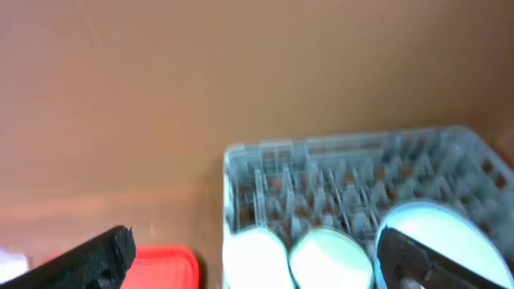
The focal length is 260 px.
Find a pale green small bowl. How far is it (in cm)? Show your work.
Pixel: (329, 257)
Edge pixels: (289, 258), (369, 258)
Apparent span = 369 - 289 = 80 px
Real span ~ 11.3 cm
Distance from the camera = focal length * real span / apparent span = 260 * 11.3 / 80 = 36.7 cm
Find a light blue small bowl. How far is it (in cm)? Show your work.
Pixel: (253, 257)
Edge pixels: (222, 257), (287, 257)
Apparent span = 287 - 222 = 65 px
Real span ~ 9.2 cm
Distance from the camera = focal length * real span / apparent span = 260 * 9.2 / 65 = 36.8 cm
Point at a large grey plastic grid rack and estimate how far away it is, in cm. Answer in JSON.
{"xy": [352, 185], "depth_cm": 53.5}
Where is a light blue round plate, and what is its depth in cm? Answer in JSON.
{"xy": [438, 240], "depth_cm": 33.4}
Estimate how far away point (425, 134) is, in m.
0.514
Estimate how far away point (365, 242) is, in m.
0.458
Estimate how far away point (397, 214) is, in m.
0.377
